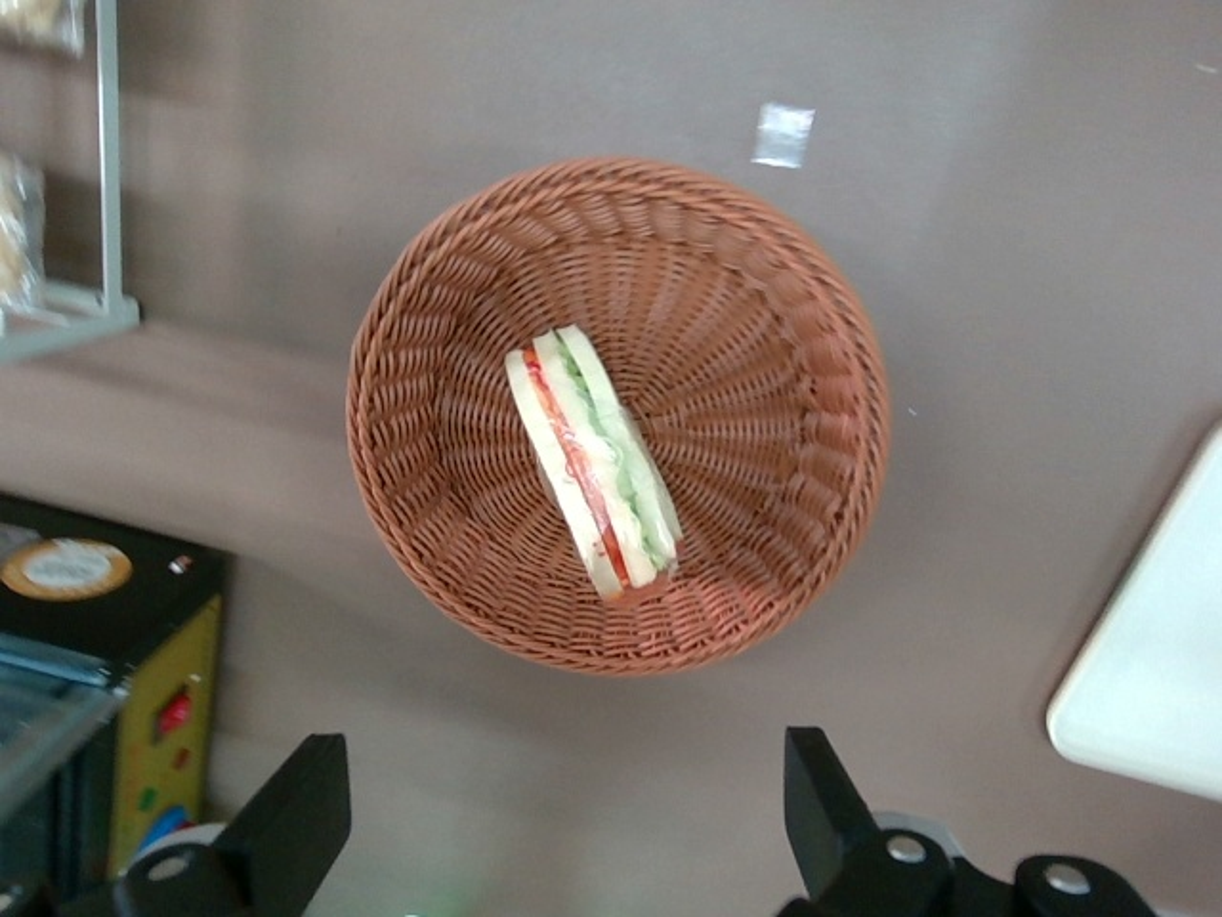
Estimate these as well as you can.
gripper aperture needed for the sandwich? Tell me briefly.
Around 5.1 cm, I'd say.
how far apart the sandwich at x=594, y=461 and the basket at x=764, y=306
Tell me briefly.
approx 13.7 cm
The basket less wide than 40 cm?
yes
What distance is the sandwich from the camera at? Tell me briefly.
37.1 cm, roughly.
